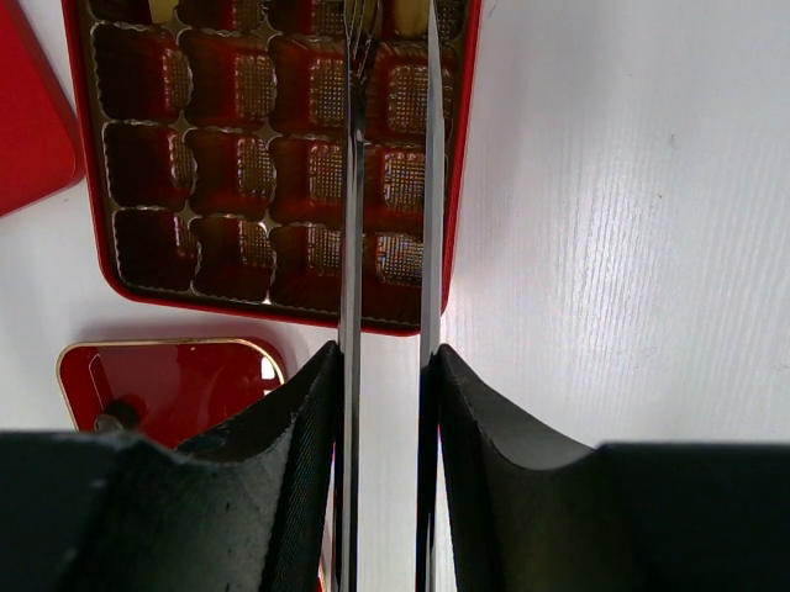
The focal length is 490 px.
Please estimate how far the red tray at (x=212, y=107) lies ahead of the gripper tips along its pointing axis.
~13.8 cm.
is it lined up with the red tray at (x=212, y=107) within 3.6 cm or not
No.
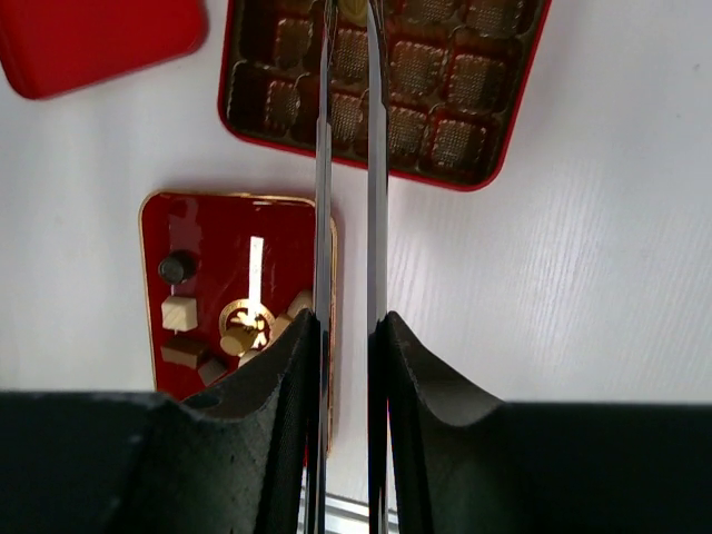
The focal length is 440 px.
Please estimate how far the red tray at (x=60, y=45) lies ahead of the gripper tips along its pointing axis.
~27.2 cm.
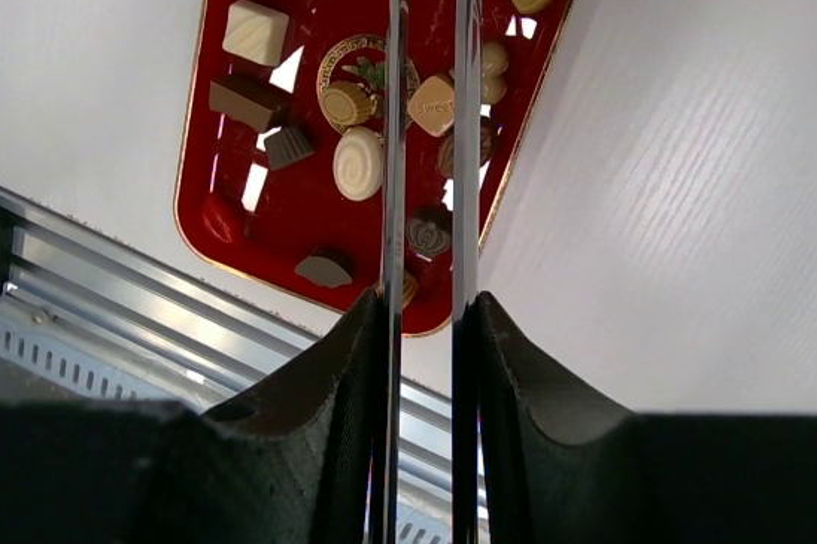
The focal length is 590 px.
Please estimate how far the dark chocolate at (x=252, y=103) lies ahead of the gripper tips along its pointing axis.
~15.1 cm.
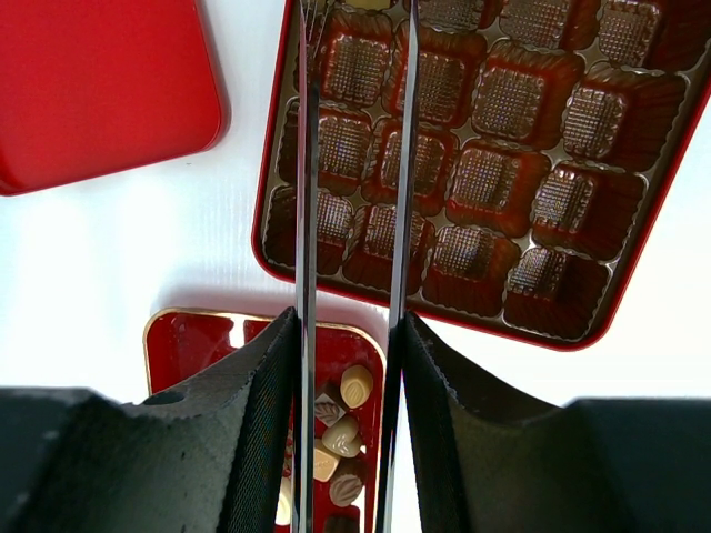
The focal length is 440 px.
Please estimate how far the shiny red tray at (x=183, y=341) lies ahead of the gripper tips along its pointing axis.
~7.4 cm.
